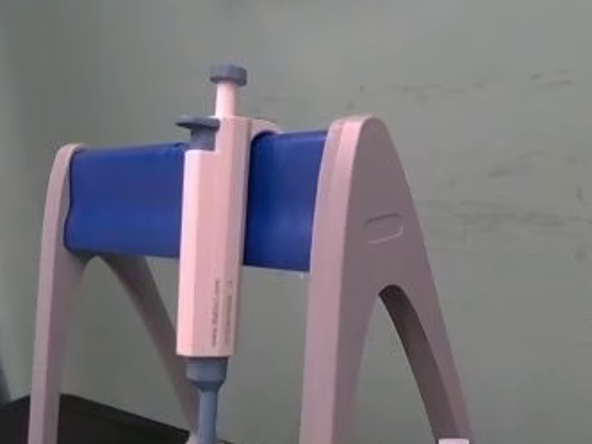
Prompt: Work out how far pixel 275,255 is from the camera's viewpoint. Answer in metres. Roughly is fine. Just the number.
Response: 0.36

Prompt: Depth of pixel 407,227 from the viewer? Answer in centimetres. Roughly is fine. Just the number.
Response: 34

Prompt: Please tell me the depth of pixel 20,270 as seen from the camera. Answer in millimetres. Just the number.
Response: 1449

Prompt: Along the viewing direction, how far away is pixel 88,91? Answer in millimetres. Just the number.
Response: 1167

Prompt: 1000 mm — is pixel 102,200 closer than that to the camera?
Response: Yes

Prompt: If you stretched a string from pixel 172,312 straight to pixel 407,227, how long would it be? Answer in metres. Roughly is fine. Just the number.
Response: 0.79

